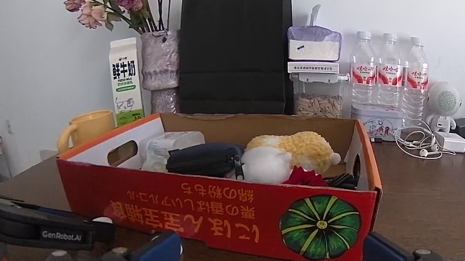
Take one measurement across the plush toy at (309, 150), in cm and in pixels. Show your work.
True size ~ 10.1 cm
Opposite edges: (254, 137), (340, 158)
Size in pixels = sqrt((340 - 254)**2 + (158 - 137)**2) = 89 px
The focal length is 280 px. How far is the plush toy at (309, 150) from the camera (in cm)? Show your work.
Depth = focal length * true size / size in pixels = 280 * 10.1 / 89 = 31.8 cm
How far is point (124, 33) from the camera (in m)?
0.707
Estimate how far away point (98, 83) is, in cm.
79.6
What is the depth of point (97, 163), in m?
0.307
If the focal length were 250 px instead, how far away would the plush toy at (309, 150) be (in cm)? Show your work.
Depth = focal length * true size / size in pixels = 250 * 10.1 / 89 = 28.4 cm
